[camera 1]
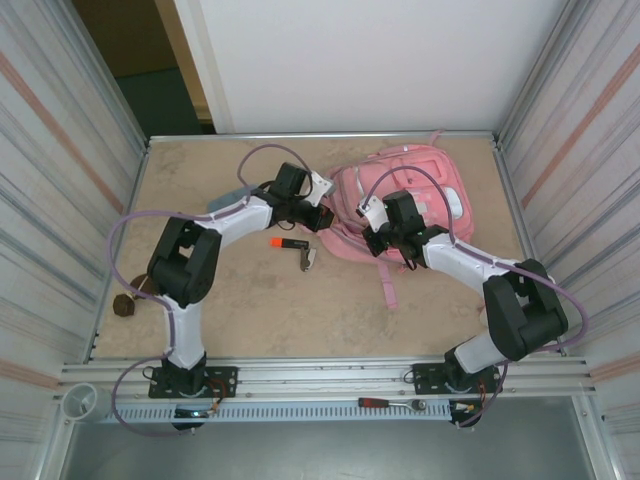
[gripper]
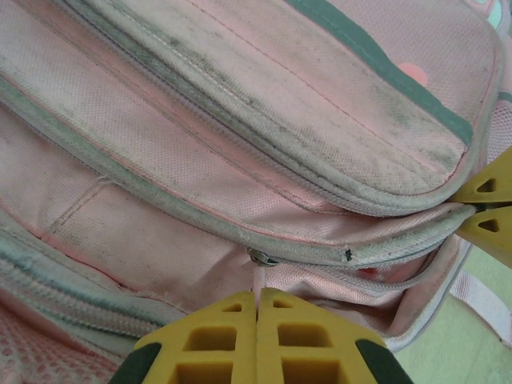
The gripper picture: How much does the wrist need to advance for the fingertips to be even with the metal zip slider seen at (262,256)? 0.5 inches.
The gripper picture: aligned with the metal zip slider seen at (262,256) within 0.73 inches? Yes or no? Yes.
